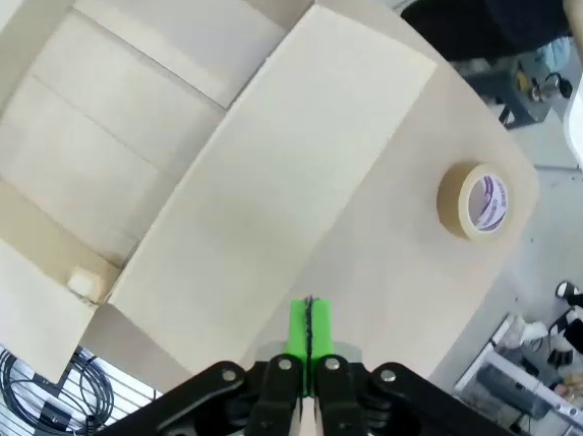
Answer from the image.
what is distance of the spot at pixel <340, 265> to the camera -> 45.4cm.
The spot at pixel <20, 63> and the spot at pixel <342, 313>: which of them is farther from the lens? -> The spot at pixel <342, 313>.
Tell me the distance between the spot at pixel <523, 234> and the spot at pixel <314, 136>. -> 180.1cm.
which is deeper the spot at pixel <319, 195> or the spot at pixel <347, 327> -> The spot at pixel <347, 327>.
Is the spot at pixel <523, 234> in front of the spot at pixel <314, 136>, as seen from the camera? (yes/no) -> No.
how far the spot at pixel <347, 327> from the spot at pixel <20, 63> -> 53.2cm.
